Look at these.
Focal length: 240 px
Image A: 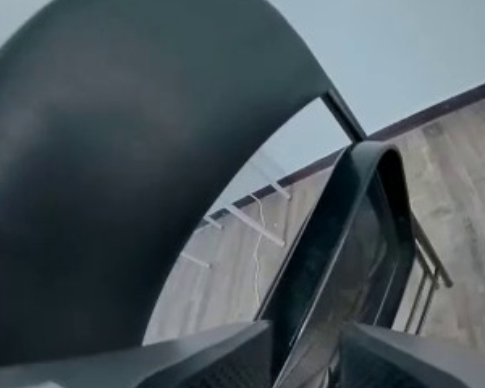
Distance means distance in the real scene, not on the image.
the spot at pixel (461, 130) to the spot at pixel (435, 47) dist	40.3 centimeters
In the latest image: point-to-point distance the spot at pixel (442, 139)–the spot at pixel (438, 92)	23.7 centimeters
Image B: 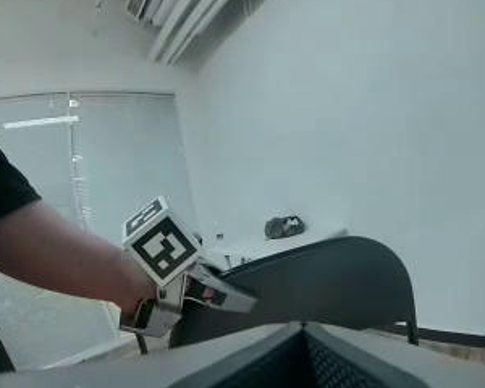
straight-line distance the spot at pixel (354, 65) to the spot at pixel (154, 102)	208.4 centimeters
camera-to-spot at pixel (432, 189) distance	96.3 centimeters
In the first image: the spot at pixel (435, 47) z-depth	74.4 centimeters
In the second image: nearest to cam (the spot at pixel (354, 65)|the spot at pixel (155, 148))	the spot at pixel (354, 65)
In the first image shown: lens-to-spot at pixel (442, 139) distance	88.6 centimeters
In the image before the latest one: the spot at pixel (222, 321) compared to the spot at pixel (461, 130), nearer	the spot at pixel (461, 130)
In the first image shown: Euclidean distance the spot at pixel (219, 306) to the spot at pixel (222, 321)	11.4 centimeters
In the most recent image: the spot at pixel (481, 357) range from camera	70.8 centimeters
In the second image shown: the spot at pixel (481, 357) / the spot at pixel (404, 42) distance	173.1 centimeters
